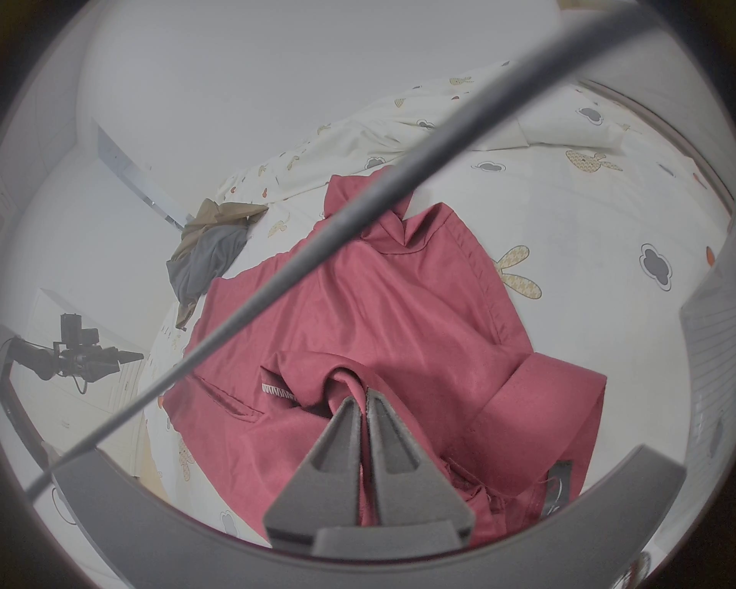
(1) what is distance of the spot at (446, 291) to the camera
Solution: 15.4 cm.
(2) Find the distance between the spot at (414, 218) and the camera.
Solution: 19.8 cm.
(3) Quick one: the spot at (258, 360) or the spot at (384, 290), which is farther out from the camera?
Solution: The spot at (258, 360).
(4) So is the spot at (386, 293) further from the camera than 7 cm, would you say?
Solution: Yes.
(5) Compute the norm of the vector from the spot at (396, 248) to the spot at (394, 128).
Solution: 29.1 cm.
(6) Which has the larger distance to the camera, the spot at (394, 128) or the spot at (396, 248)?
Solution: The spot at (394, 128).
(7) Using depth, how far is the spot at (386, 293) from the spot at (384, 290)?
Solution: 0.4 cm.
